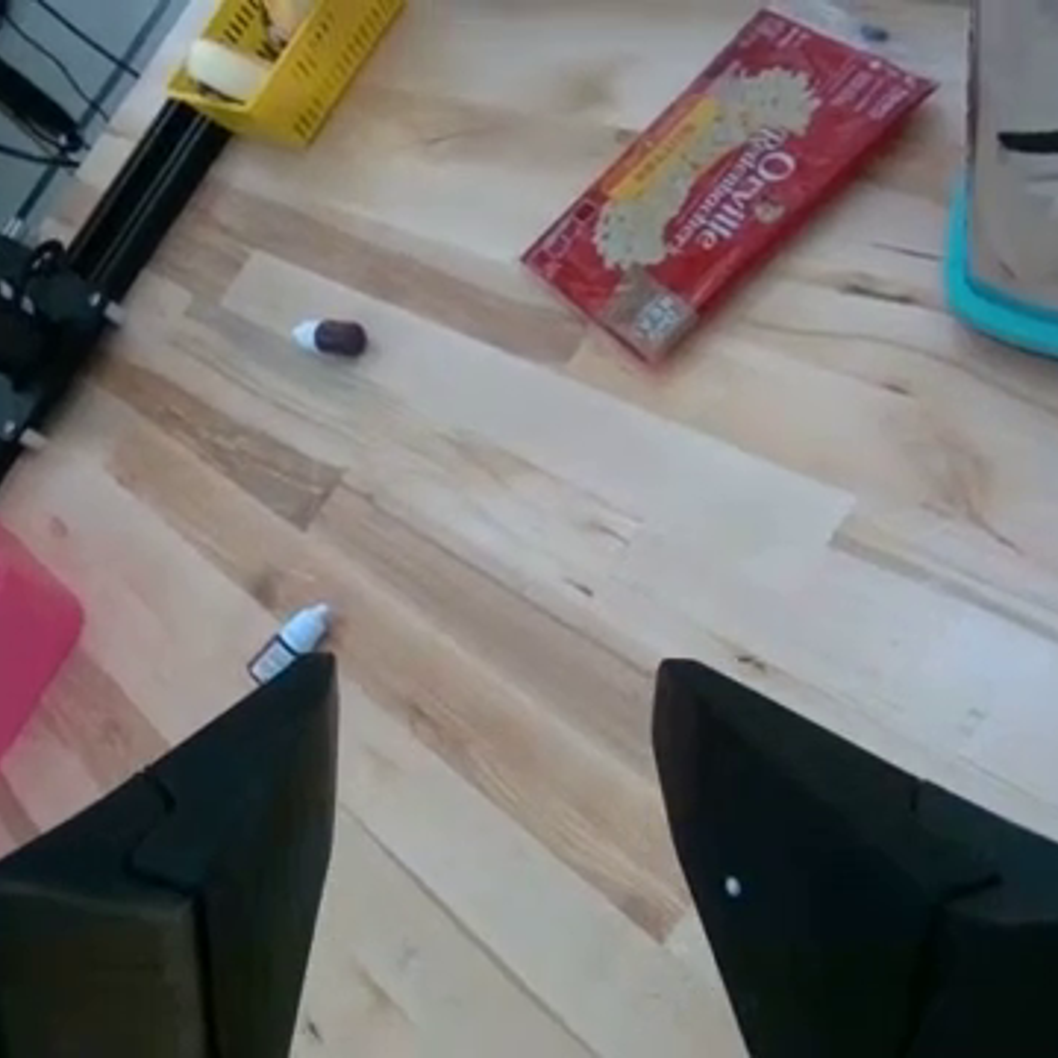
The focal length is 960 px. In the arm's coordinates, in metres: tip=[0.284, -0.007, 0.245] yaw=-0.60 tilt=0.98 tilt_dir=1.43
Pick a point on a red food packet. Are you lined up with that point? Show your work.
Red food packet: pixel (797, 101)
Going straight down, the gripper lands at: (896, 908)
Gap right in the image ≈ 0.034 m (measured in the arm's xy plane; from this camera angle, the point appears left of the landing spot)
Gap up in the image ≈ 0.329 m
Image right, in the arm's axes = (cos(yaw), sin(yaw)) = (cos(-0.60), sin(-0.60)) = (0.825, -0.565)
Image up, in the arm's axes = (-sin(yaw), cos(yaw)) = (0.565, 0.825)
Move = gap right × image right + gap up × image up = 0.034 × (0.825, -0.565) + 0.329 × (0.565, 0.825) = (0.214, 0.252) m
Target = tip + move = (0.284, -0.007) + (0.214, 0.252) = (0.498, 0.245) m
Distance to move = √(0.214² + 0.252²) = 0.331 m
Lined up (within 0.02 m)? 0.331 ≥ 0.02, so no
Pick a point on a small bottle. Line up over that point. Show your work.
Small bottle: pixel (307, 627)
Going straight down, the gripper lands at: (896, 908)
Gap right in the image ≈ -0.229 m
Gap up in the image ≈ 0.139 m
Image right, in the arm's axes = (cos(yaw), sin(yaw)) = (cos(-0.60), sin(-0.60)) = (0.825, -0.565)
Image up, in the arm's axes = (-sin(yaw), cos(yaw)) = (0.565, 0.825)
Move = gap right × image right + gap up × image up = -0.229 × (0.825, -0.565) + 0.139 × (0.565, 0.825) = (-0.110, 0.244) m
Target = tip + move = (0.284, -0.007) + (-0.110, 0.244) = (0.174, 0.237) m
Distance to move = √((-0.110)² + 0.244²) = 0.268 m
Lined up before the move (within 0.02 m)? 0.268 ≥ 0.02, so no
